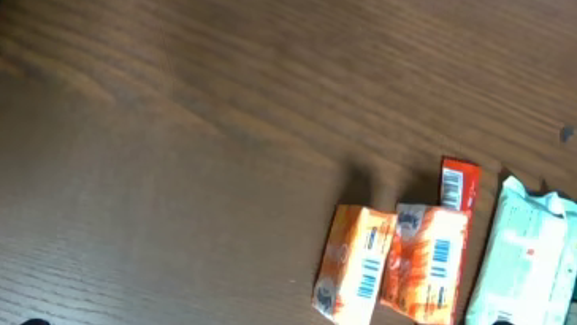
Is the camera more than 90 cm away from point <294, 133>? Return JSON. -> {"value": false}
How far back from the lens is point <435, 127> (cm)? Return JSON. -> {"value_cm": 39.1}
how far away is point <262, 83> from point <294, 133>
Answer in cm. Return JSON. -> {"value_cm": 4.1}
Quick one: point <554, 286> or point <338, 262>, which is farther out from the camera? Return JSON. -> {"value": "point <554, 286>"}
What depth does the camera see point <262, 83> at (cm)? Return JSON. -> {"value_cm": 35.7}
Estimate the real-world distance between point <435, 127> and point <338, 262>. Answer in cm. Return JSON. -> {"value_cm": 13.3}
depth of point <206, 99>
Answer in cm. Return JSON. -> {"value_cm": 34.6}
